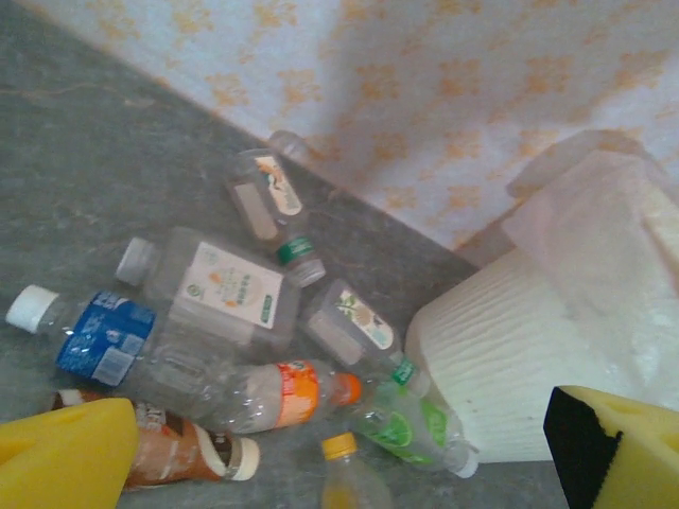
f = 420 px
<question>Which is nearer to the camera, would you say: the surface at (481,349) or the surface at (494,176)? Reply in plain English.</question>
<answer>The surface at (481,349) sits closer.</answer>
<question>Depth estimate for the surface at (477,223), please. In metres, please. Reply in plain English.</question>
<answer>I'd estimate 0.658 meters.</answer>
<question>Tell which is farther away: the surface at (218,314) or the surface at (291,224). Reply in plain English.</question>
<answer>The surface at (291,224) lies farther out.</answer>
<question>From where this photo was taken, how far away is the surface at (596,345) (metres)? Reply in plain English.</question>
<answer>It's about 0.334 meters away.</answer>
